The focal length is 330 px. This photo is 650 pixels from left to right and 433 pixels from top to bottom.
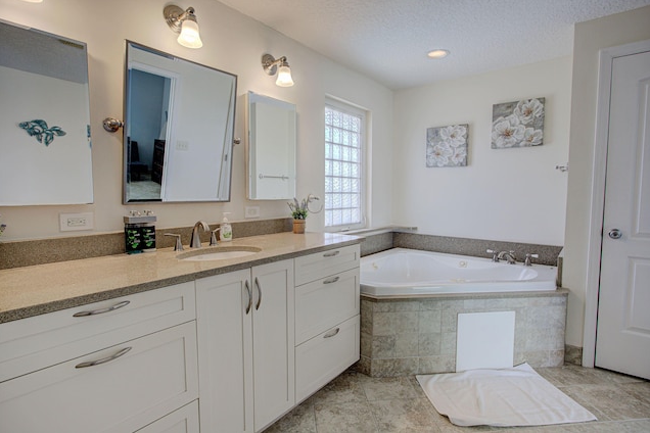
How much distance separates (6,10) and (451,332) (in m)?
2.83

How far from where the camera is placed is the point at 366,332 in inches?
89.5

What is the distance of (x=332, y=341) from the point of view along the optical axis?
2033 millimetres

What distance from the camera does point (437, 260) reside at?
3.38 meters

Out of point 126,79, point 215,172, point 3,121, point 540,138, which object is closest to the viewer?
point 3,121

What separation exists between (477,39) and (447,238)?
1.91 metres

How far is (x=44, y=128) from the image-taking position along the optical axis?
1354mm

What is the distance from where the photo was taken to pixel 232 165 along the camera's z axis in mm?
2136

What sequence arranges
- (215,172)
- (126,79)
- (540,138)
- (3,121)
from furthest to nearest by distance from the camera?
1. (540,138)
2. (215,172)
3. (126,79)
4. (3,121)

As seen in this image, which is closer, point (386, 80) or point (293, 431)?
point (293, 431)

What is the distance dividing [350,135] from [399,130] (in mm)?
781

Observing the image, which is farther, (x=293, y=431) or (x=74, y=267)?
(x=293, y=431)

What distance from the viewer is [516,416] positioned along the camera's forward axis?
1838 mm

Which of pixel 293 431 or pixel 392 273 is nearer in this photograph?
pixel 293 431

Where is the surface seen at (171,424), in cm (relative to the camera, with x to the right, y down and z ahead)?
(-57, 77, 122)

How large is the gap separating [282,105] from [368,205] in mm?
1569

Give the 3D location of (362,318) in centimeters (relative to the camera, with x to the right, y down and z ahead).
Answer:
(26, 71, 229)

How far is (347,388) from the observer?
213cm

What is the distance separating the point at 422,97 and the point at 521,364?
8.95 feet

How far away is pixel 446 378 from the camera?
7.29 feet

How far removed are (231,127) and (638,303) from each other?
9.62 feet

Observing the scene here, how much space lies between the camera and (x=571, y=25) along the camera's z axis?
2.31 meters

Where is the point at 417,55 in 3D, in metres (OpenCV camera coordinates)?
(0.79, -1.38, 2.81)
